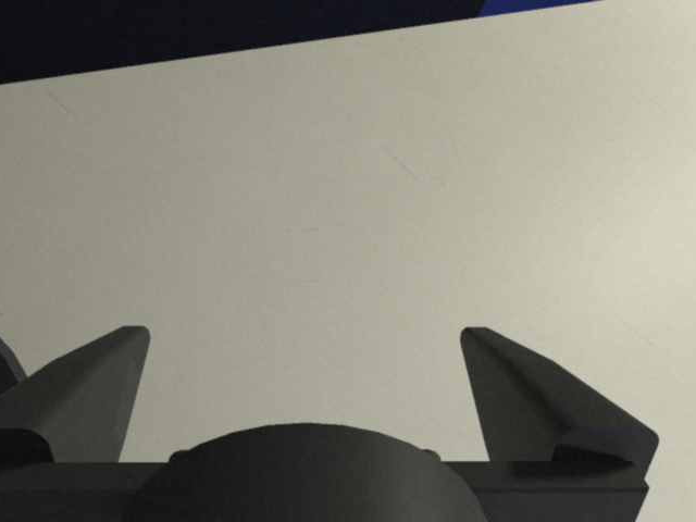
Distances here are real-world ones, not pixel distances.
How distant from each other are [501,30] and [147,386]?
410mm

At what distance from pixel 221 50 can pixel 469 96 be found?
1.451ft

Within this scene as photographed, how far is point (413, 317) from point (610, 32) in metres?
0.389

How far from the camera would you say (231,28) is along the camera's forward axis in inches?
27.68

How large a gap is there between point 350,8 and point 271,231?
59.2cm

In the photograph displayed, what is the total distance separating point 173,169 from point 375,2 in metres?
0.603

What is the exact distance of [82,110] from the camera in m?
0.310

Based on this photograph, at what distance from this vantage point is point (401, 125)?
374 millimetres

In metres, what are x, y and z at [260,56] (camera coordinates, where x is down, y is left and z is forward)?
(-0.144, 0.062, 0.375)

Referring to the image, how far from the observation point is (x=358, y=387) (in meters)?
0.266

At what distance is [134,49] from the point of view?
2.154 ft

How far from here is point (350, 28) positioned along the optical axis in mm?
811

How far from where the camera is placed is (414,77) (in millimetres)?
405

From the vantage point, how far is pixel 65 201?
10.87 inches

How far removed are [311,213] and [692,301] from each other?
0.824ft

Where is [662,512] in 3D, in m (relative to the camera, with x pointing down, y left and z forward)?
(0.125, -0.155, 0.274)

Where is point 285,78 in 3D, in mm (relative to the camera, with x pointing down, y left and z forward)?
(-126, 44, 369)

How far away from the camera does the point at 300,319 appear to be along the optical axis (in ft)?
0.908
